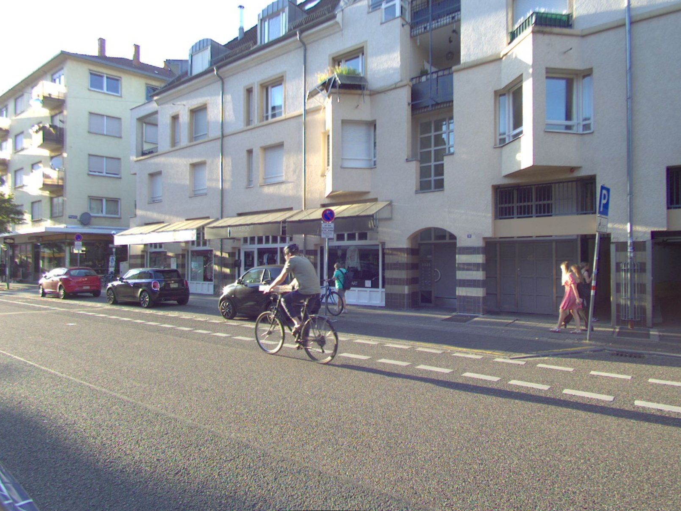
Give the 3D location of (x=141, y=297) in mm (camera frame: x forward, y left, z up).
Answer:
(15049, 7149, -1467)

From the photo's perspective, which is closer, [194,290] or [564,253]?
[564,253]

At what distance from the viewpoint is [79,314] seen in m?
13.0

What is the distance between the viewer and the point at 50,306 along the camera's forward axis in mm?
15938

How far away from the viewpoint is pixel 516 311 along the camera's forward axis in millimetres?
13564

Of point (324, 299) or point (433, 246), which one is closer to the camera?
point (324, 299)

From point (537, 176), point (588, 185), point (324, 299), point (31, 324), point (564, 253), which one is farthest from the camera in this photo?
point (588, 185)

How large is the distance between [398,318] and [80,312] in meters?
10.2

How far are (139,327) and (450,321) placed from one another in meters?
8.05

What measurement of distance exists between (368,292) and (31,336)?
394 inches

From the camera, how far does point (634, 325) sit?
34.3 ft

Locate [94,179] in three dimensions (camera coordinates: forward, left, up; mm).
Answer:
(31245, 18444, 5572)

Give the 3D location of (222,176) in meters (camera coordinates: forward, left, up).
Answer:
(19.71, 5.51, 3.58)

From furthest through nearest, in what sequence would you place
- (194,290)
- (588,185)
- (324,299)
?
(194,290) > (588,185) > (324,299)

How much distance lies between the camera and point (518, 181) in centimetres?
1222

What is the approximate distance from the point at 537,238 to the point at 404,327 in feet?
18.1

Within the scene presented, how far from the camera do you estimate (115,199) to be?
3214 cm

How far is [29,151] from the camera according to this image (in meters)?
34.4

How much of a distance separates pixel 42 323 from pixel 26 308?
557 centimetres

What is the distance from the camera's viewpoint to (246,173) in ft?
62.1

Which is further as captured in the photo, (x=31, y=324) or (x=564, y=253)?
(x=564, y=253)

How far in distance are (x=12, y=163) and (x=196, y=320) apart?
120 ft

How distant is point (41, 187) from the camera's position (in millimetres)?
29429
